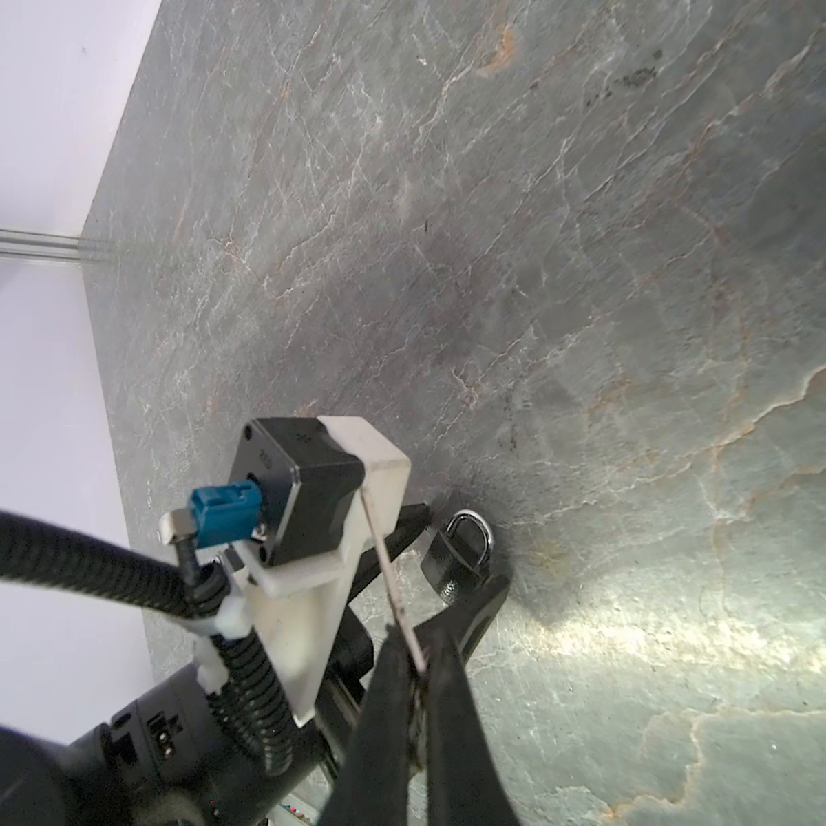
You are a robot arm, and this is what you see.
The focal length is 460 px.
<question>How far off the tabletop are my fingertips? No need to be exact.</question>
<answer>The tips are 125 millimeters up.</answer>
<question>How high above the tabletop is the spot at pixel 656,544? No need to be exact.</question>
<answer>Its height is 0 millimeters.</answer>
